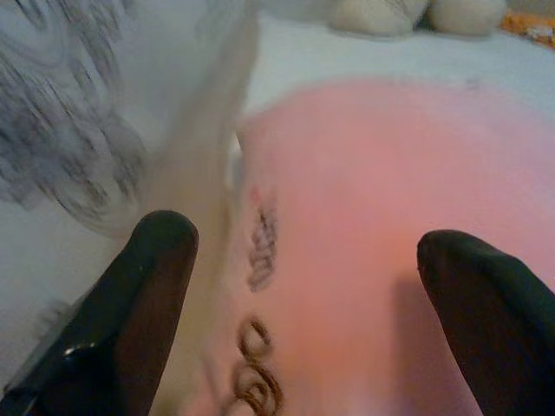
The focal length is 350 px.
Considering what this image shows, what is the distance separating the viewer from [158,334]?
0.074 meters

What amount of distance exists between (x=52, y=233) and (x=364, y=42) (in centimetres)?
89.6

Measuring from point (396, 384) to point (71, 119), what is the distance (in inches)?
7.90

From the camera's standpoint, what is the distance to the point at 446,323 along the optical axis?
90mm

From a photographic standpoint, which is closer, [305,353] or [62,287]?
[305,353]

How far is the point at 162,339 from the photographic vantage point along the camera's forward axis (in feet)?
0.255

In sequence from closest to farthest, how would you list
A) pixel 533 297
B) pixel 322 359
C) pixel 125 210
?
pixel 533 297 < pixel 322 359 < pixel 125 210

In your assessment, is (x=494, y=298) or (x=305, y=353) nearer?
(x=494, y=298)

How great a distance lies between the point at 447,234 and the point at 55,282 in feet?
0.554

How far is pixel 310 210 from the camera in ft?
0.523

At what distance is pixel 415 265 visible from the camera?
124 millimetres

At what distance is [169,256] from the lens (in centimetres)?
8.0

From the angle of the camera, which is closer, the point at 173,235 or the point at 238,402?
the point at 173,235

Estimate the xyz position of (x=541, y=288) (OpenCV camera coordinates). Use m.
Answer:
(0.051, 0.015, 0.069)

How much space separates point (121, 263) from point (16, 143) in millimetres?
124

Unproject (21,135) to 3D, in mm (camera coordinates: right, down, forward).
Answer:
(-117, -33, 158)

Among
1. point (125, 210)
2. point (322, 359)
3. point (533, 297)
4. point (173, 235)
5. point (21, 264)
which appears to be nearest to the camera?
point (533, 297)

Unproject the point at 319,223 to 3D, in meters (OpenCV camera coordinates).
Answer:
(0.016, 0.006, 0.153)

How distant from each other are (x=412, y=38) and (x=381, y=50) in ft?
0.503

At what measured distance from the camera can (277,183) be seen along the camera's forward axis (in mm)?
179

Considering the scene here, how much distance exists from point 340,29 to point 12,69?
936mm

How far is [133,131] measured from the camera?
26.1 centimetres

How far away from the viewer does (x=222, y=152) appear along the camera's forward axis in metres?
0.408
